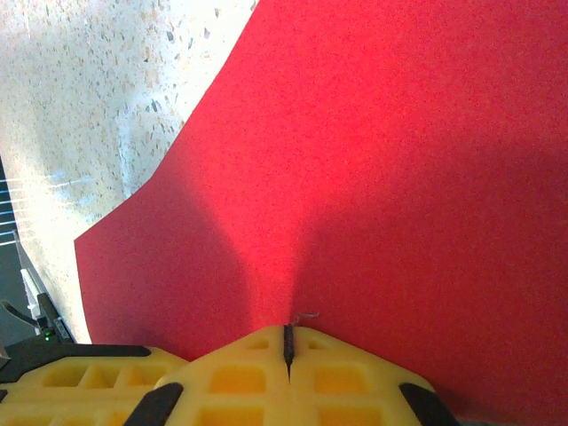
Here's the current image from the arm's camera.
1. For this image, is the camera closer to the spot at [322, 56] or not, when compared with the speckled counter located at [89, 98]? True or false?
true
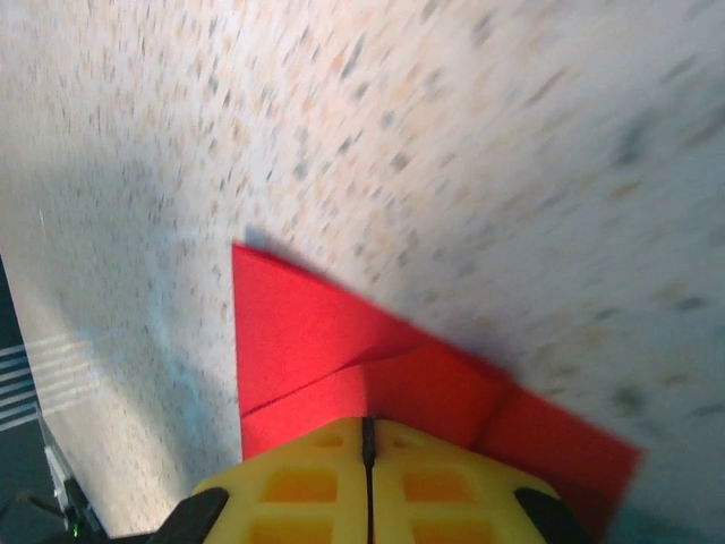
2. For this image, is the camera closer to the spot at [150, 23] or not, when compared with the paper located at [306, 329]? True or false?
false
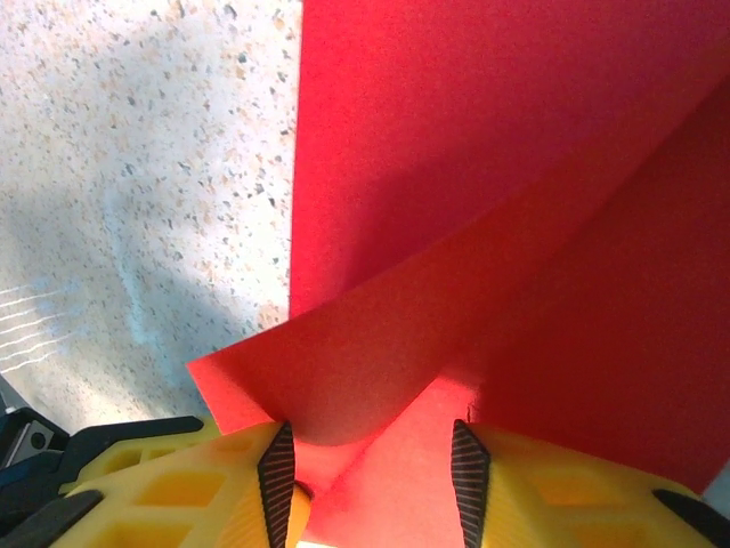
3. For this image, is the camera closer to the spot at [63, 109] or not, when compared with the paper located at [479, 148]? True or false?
false
